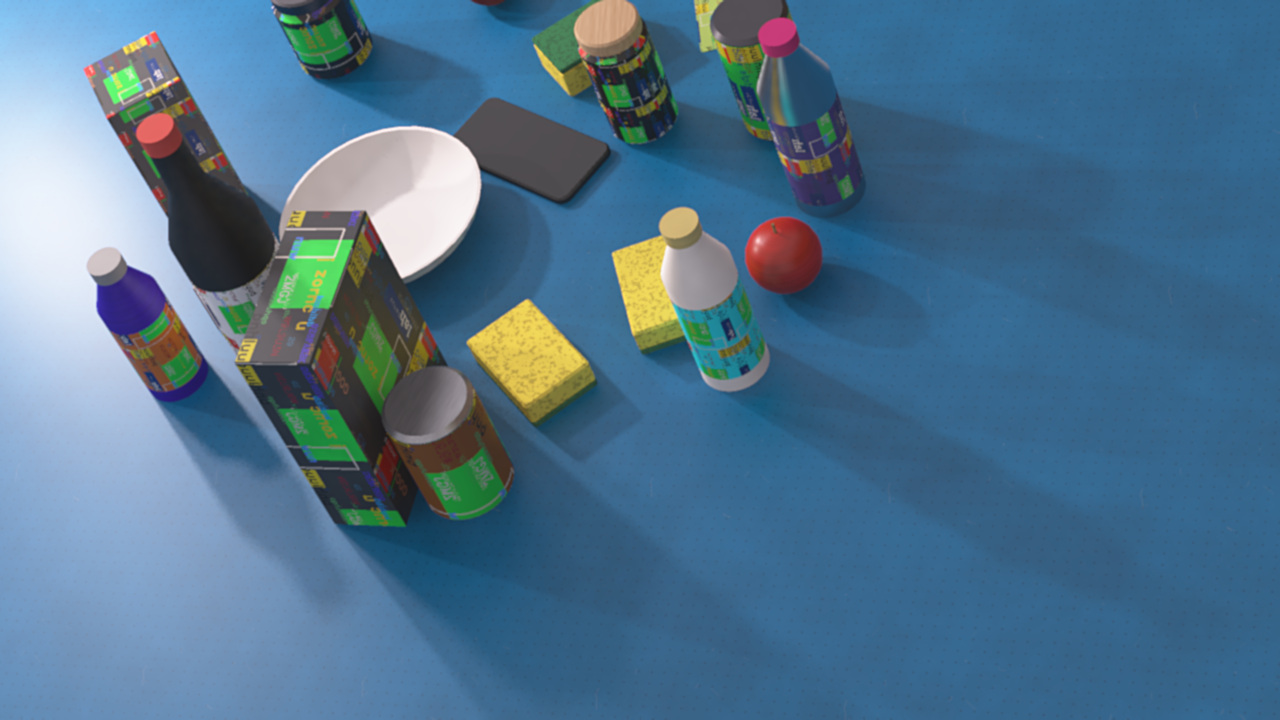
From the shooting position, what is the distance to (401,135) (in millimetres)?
2441

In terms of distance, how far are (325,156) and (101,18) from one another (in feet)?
1.291

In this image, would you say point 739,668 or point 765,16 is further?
point 765,16

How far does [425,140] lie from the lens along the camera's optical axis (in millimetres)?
2434

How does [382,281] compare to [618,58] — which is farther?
[618,58]

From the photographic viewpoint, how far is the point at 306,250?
2.130 metres

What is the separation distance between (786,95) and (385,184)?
0.425 m

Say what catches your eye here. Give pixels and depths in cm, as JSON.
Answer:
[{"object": "bowl", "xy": [398, 192], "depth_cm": 244.4}, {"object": "bottle", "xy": [146, 327], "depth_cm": 229.9}]

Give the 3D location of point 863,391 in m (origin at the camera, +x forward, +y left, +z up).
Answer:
(2.173, -0.172, -0.024)

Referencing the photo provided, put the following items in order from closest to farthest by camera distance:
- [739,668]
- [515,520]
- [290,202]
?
[739,668], [515,520], [290,202]

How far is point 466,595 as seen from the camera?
7.076 ft

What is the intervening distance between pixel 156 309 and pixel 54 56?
0.497 meters

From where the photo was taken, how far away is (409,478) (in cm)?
221.9

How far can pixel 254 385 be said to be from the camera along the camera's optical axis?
6.882ft

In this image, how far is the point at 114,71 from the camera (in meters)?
2.347

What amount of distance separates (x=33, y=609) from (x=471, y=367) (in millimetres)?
402

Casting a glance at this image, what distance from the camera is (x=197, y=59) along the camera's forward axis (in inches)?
103.71

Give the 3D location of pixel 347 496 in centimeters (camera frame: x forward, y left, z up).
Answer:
(219.7, 22.8, -10.6)
